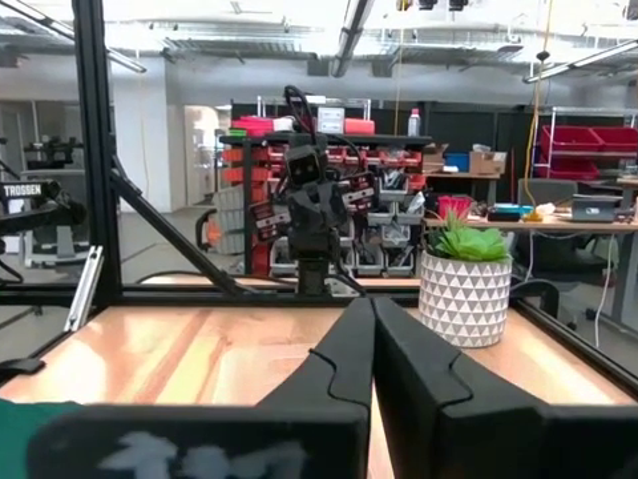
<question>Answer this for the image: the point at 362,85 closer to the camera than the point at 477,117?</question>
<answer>Nope.</answer>
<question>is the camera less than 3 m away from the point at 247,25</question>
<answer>Nope.</answer>
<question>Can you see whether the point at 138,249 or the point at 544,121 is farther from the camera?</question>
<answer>I'd go with the point at 544,121.</answer>
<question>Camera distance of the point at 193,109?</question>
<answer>Roughly 5.16 m from the viewpoint.</answer>
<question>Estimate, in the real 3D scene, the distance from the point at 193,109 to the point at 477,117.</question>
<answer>~3.22 m</answer>
